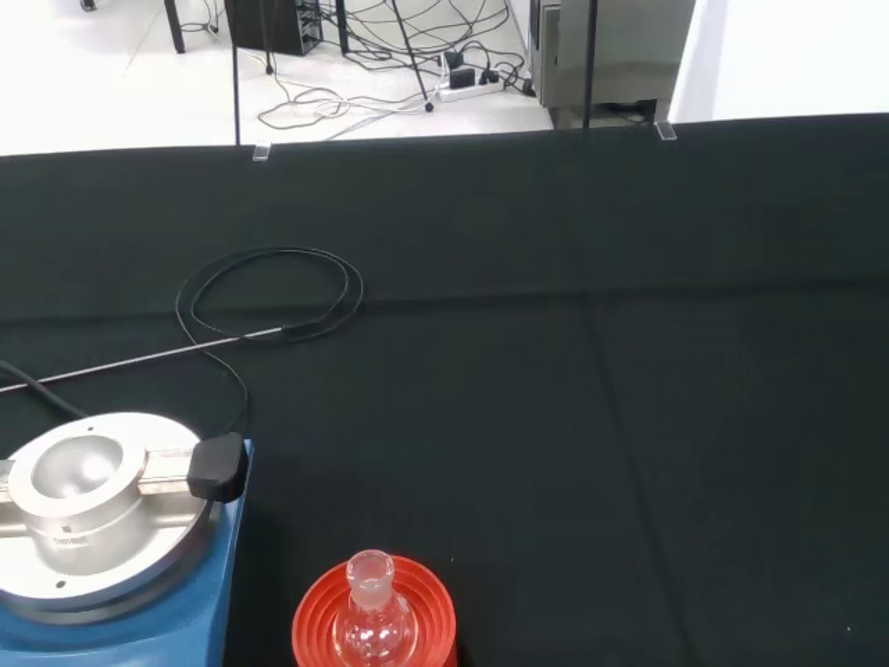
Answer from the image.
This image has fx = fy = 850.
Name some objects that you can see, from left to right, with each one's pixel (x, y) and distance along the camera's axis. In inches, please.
1. silver metal heating block: [102, 516]; 18.4 in
2. glass flask: [375, 627]; 19.2 in
3. red plastic bowl: [432, 606]; 20.1 in
4. white power strip: [447, 95]; 107.4 in
5. black power adapter: [463, 78]; 108.8 in

